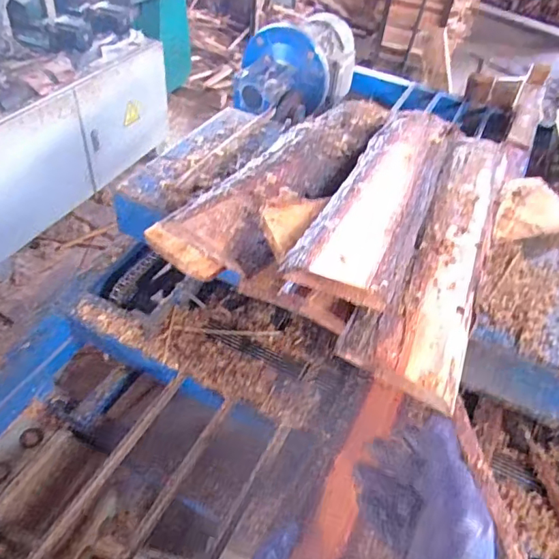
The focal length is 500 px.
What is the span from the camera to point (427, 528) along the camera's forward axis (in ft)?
1.169

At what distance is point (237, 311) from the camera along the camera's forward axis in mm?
714

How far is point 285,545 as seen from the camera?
46.7cm

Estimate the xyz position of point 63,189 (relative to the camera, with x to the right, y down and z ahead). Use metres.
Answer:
(-0.813, -0.338, 1.874)

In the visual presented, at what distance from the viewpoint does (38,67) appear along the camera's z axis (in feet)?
5.562

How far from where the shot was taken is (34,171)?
1.705 meters

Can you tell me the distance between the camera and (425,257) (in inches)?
21.03

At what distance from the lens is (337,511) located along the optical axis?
50.6 centimetres

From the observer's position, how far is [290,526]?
48.4 cm

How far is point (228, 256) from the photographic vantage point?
55.4cm

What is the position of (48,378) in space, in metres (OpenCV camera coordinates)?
(-0.336, 0.144, 0.725)

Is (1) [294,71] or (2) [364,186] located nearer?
(2) [364,186]

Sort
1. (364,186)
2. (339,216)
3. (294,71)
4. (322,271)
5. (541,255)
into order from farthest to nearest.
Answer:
(294,71) > (541,255) > (364,186) > (339,216) > (322,271)

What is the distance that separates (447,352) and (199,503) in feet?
1.251

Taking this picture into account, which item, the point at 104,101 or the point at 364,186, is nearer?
the point at 364,186

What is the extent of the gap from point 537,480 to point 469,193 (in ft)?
1.162

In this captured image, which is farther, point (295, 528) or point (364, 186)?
point (364, 186)

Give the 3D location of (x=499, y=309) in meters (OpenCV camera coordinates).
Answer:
(0.253, 0.035, 0.573)

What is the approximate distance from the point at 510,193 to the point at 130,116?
66.87 inches

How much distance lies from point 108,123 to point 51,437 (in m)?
1.546

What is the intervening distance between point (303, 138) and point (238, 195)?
188mm

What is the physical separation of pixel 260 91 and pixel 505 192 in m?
0.492

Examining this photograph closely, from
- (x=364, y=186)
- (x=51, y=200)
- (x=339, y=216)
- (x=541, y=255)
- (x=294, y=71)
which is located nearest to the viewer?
(x=339, y=216)
